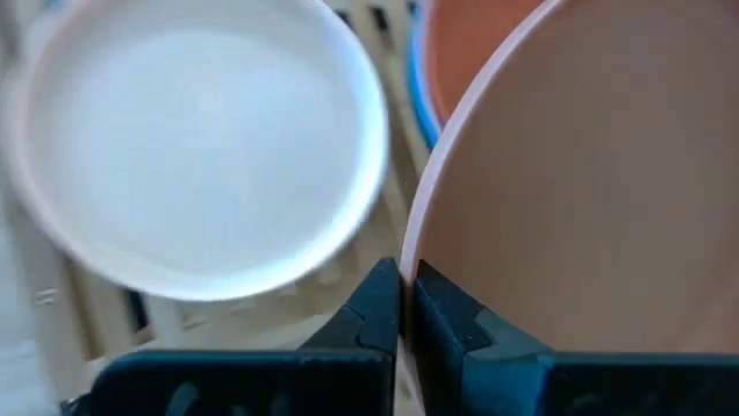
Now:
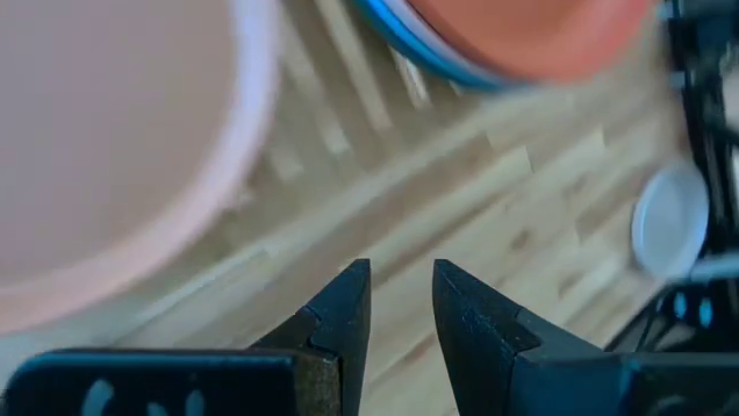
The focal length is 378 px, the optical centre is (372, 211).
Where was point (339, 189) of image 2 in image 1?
hidden
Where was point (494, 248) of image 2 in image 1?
hidden
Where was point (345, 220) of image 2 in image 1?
hidden
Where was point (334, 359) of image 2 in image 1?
on the gripper
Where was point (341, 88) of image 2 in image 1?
hidden
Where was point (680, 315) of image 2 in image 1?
out of view
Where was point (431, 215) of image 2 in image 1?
hidden
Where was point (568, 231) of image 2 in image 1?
hidden
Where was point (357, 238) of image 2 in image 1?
hidden
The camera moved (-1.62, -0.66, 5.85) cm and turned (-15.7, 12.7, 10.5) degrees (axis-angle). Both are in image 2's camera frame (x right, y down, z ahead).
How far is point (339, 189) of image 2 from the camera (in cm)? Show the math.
Same point in image 1: hidden, so can't triangulate
Depth by eye ≈ 36.6 cm
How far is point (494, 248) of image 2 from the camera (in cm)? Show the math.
Same point in image 1: hidden, so can't triangulate
Depth by eye ≈ 46.1 cm
